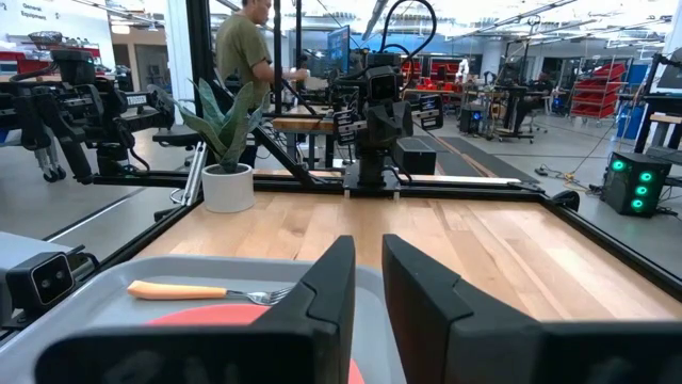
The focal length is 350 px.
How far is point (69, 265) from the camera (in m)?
0.399
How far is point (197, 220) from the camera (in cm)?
61.7
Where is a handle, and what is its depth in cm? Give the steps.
Location: (150, 291)
Endpoints: (128, 288), (224, 296)
Span in pixels = √((224 - 128)² + (296 - 288)²) = 96 px
Actual span ≈ 10.9 cm
Depth = focal length × actual span / span in pixels = 350 × 10.9 / 96 = 39.7 cm
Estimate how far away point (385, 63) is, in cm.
62.9
